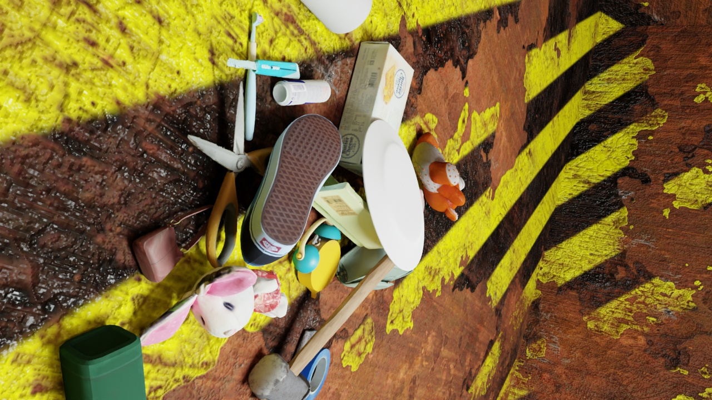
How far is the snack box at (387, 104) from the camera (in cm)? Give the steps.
Edges: (390, 44), (357, 173)
Real size across the view: about 22.5 cm
Size in pixels = sqrt((390 - 357)^2 + (173 - 44)^2) = 133 px
Focal length: about 510 px
Depth = focal length * real size / size in pixels = 510 * 22.5 / 133 = 86.3 cm
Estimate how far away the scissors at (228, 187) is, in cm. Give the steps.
Edges: (241, 83), (213, 266)
Real size across the view: about 23.1 cm
Size in pixels = sqrt((241 - 213)^2 + (266 - 83)^2) = 185 px
Depth = focal length * real size / size in pixels = 510 * 23.1 / 185 = 63.7 cm
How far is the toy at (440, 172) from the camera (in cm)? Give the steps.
Edges: (416, 143), (457, 218)
Real size across the view: about 18.0 cm
Size in pixels = sqrt((457 - 416)^2 + (218 - 143)^2) = 85 px
Depth = focal length * real size / size in pixels = 510 * 18.0 / 85 = 108.0 cm
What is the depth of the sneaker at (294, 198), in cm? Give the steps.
Edges: (324, 116), (250, 264)
Real size across the view: about 21.4 cm
Size in pixels = sqrt((324 - 250)^2 + (264 - 116)^2) = 165 px
Depth = focal length * real size / size in pixels = 510 * 21.4 / 165 = 66.1 cm
